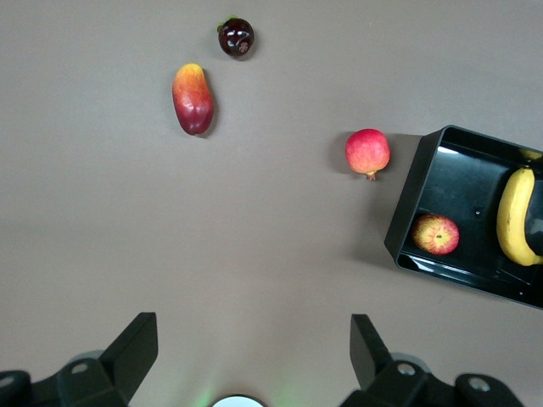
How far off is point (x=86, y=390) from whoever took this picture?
9.1 centimeters or so.
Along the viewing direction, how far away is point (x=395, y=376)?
Estimated at 10.2 centimeters.
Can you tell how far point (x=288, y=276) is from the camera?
Maybe 66.2 centimeters.
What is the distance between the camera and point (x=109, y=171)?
That's 64.2 centimeters.
